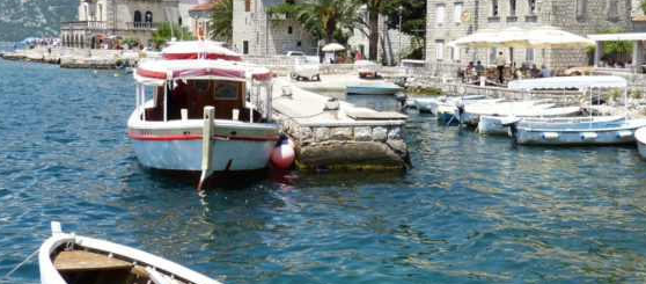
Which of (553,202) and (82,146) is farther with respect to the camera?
(82,146)

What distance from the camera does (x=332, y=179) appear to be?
19.2 m

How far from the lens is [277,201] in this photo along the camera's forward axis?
663 inches

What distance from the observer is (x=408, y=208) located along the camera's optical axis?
16.4 meters

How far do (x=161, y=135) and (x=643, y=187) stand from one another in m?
11.3

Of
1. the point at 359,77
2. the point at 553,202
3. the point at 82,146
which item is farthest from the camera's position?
the point at 359,77

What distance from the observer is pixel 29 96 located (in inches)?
1807

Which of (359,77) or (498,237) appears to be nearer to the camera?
(498,237)

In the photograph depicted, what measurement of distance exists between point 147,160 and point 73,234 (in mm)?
9287

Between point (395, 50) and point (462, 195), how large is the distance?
44519mm

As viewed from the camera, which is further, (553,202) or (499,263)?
(553,202)

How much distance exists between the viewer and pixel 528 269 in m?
12.0

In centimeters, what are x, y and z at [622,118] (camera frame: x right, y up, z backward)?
(979, 76, -2577)

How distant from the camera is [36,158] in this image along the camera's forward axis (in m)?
22.9

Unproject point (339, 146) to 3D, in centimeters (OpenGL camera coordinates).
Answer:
(42, -11, -1971)

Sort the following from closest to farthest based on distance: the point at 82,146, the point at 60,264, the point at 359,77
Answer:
1. the point at 60,264
2. the point at 82,146
3. the point at 359,77

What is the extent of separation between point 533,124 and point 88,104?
24.1 meters

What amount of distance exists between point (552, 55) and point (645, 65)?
27.4ft

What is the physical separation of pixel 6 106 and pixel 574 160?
93.1 feet

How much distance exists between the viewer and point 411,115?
36.5 metres

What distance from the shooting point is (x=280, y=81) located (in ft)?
153

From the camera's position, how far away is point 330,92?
47386 mm

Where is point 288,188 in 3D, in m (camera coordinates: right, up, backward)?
(-0.76, -1.04, -18.12)
